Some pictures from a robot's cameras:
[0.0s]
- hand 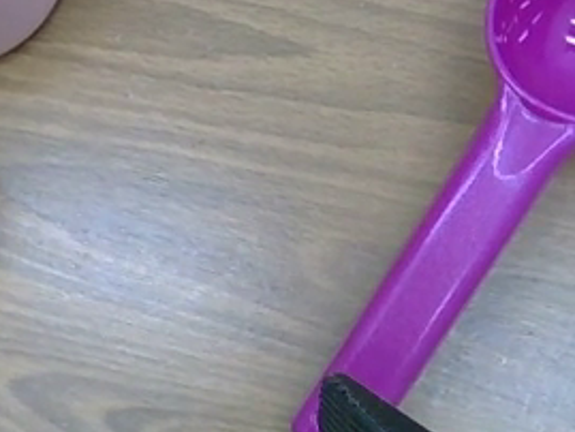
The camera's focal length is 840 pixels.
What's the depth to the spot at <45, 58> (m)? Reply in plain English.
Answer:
Looking through the camera, the spot at <45, 58> is about 0.297 m away.
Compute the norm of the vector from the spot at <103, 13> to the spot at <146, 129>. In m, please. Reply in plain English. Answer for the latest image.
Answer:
Measured in 3D, the distance from the spot at <103, 13> to the spot at <146, 129> is 0.047 m.
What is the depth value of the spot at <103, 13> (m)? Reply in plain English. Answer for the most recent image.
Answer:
Measured from the camera, the spot at <103, 13> is 0.299 m away.
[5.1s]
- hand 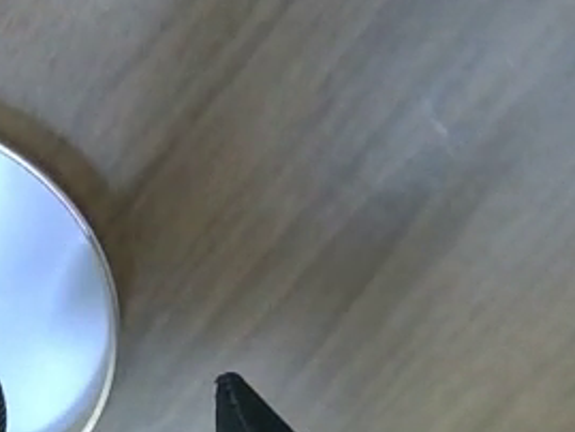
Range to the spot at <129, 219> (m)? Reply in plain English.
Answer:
From the viewpoint of this photo, the spot at <129, 219> is 0.165 m away.
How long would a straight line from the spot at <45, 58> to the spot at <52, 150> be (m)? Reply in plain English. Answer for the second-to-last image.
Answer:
The distance from the spot at <45, 58> to the spot at <52, 150> is 0.035 m.
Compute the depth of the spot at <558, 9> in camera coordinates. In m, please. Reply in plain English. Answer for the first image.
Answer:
The spot at <558, 9> lies at roughly 0.261 m from the camera.
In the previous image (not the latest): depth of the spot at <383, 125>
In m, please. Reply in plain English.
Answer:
The camera sees the spot at <383, 125> at a depth of 0.281 m.
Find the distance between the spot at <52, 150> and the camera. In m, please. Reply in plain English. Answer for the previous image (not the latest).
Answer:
The spot at <52, 150> appears at a camera distance of 0.288 m.
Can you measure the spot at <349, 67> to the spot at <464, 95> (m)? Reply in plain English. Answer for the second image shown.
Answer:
The estimated distance from the spot at <464, 95> to the spot at <349, 67> is 0.022 m.
